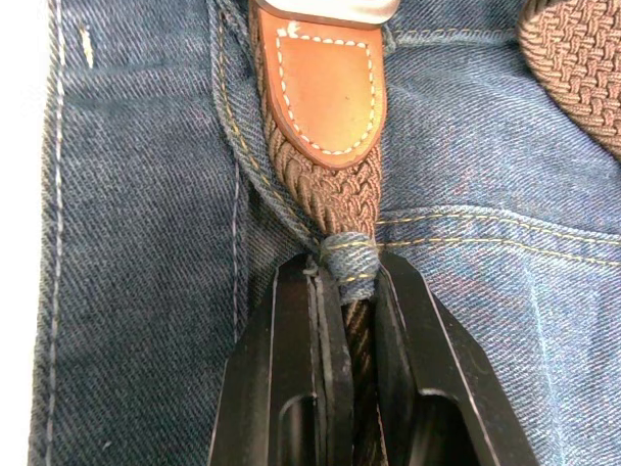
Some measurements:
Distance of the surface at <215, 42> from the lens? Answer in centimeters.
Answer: 9.5
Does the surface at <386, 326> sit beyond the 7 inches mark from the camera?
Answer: No.
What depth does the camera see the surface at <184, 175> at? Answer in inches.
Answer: 3.6
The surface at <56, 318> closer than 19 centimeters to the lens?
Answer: Yes.
